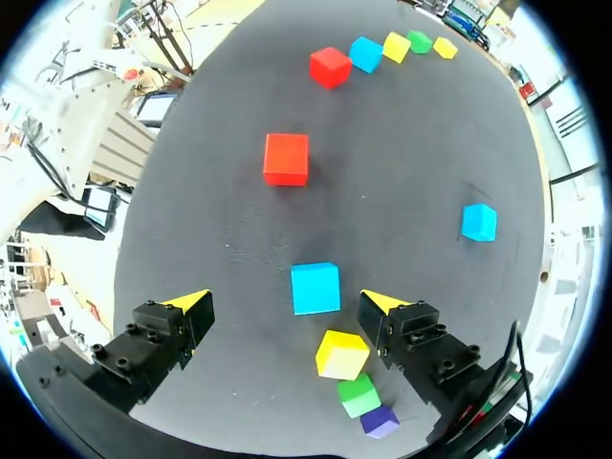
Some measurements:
Prompt: Let me know the depth of the yellow cube near column 343, row 355.
Response: 115 mm.

Prompt: If I drew a straight line from the spot at pixel column 147, row 246 to the yellow cube near column 343, row 355, how long would it be?
Response: 190 mm.

Prompt: Please determine how far apart the spot at pixel column 397, row 241 and the spot at pixel column 125, row 196 are.
Response: 669 mm.

Prompt: What distance is the spot at pixel column 147, row 246 from the camera at?
Response: 155 mm.

Prompt: What is the true 3D distance from the spot at pixel column 148, row 143 to the spot at pixel column 307, row 239?
Response: 530 mm.

